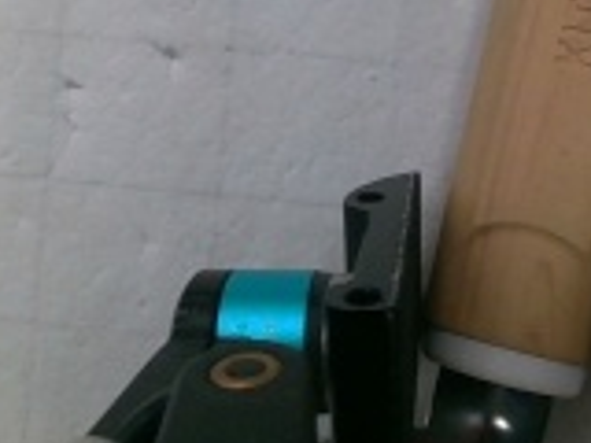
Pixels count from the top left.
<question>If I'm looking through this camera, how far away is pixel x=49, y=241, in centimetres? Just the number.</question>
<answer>11.8</answer>
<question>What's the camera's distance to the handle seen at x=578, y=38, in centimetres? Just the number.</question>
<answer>8.7</answer>
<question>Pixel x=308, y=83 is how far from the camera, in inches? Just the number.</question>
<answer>4.4</answer>
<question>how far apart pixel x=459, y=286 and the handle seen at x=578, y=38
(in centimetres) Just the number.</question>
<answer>3.2</answer>
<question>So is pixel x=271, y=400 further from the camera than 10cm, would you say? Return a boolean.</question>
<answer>false</answer>
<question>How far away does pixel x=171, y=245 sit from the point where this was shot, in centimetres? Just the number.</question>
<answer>11.4</answer>
